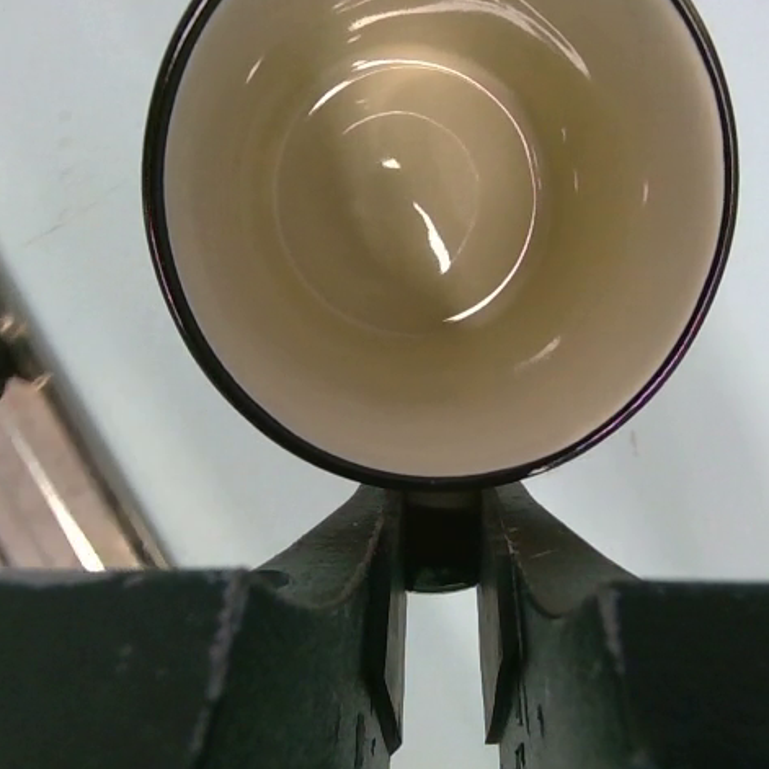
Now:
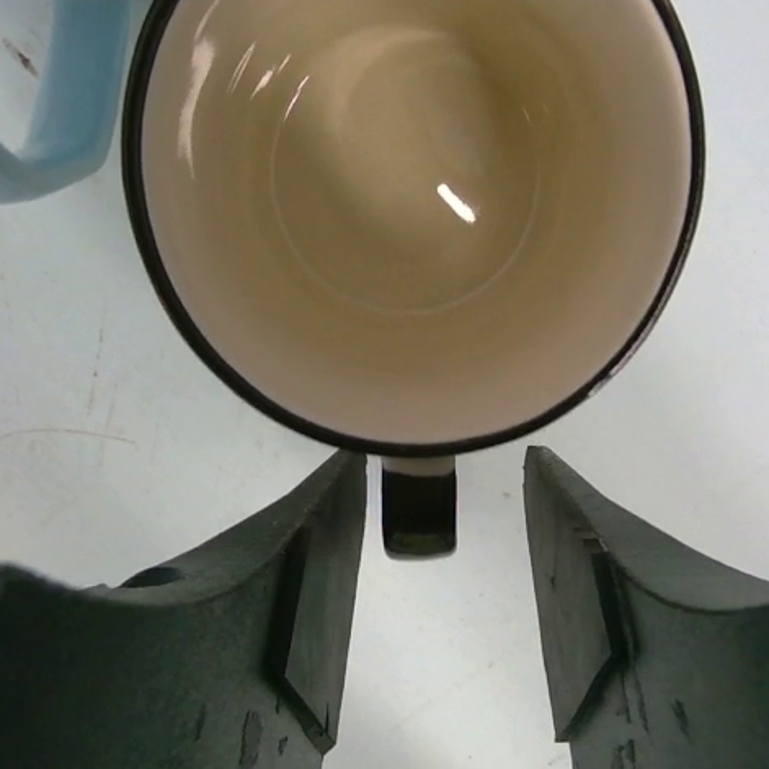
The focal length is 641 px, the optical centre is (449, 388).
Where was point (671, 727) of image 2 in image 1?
on the gripper
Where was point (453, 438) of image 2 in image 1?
moved
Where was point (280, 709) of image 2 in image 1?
on the gripper
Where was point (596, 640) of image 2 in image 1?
on the gripper
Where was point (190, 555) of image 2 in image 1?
on the gripper
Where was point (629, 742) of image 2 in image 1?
on the gripper
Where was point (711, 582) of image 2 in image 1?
on the gripper
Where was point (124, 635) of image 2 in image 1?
on the gripper
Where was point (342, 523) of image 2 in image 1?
on the gripper
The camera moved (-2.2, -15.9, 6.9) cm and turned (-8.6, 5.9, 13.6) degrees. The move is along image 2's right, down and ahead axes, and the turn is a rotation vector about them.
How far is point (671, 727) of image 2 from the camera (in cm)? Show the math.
In image 1: it moves with the camera, so can't triangulate
Estimated depth ~ 6.1 cm
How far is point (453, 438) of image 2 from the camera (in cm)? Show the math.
In image 1: it moved, so can't triangulate
Estimated depth ~ 10.2 cm
